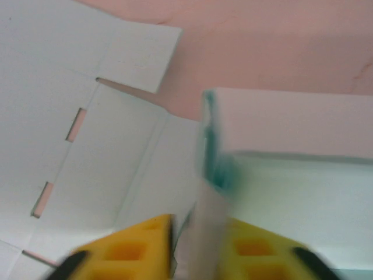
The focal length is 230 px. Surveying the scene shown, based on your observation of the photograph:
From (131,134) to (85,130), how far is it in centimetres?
2.6

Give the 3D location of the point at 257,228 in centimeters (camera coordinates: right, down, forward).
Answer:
(2.3, 2.9, 7.5)

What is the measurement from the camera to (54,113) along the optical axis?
0.13 metres

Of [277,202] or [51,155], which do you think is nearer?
[277,202]

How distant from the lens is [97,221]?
12.5cm

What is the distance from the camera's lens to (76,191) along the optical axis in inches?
4.96

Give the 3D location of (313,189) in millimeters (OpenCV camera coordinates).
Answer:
(43, 17, 77)

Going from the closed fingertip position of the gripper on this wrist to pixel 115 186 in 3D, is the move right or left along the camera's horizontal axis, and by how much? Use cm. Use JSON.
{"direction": "left", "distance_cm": 4.1}

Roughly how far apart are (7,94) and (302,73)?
171mm

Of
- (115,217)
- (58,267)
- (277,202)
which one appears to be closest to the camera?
(58,267)

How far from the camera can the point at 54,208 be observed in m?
0.12

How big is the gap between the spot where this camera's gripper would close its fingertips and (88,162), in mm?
70

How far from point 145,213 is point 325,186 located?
89 mm

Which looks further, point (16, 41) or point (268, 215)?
point (16, 41)

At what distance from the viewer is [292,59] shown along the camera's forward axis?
0.13 metres

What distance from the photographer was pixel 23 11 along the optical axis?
0.14 meters

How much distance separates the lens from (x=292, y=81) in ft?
0.44

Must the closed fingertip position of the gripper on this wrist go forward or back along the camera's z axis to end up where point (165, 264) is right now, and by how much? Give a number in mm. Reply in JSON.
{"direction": "back", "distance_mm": 27}

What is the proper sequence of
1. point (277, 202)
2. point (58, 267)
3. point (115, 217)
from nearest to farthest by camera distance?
point (58, 267)
point (277, 202)
point (115, 217)

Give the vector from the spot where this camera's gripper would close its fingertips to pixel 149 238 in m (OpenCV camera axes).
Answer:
(-0.013, -0.004, -0.023)

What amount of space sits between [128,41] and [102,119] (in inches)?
1.91

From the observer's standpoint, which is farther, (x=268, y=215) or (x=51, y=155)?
(x=51, y=155)

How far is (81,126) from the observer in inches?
5.08

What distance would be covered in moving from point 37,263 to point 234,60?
0.16m

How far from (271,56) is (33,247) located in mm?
171

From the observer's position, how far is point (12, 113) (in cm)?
12.9

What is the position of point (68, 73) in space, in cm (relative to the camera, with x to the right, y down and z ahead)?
(-6.9, -3.8, 13.2)
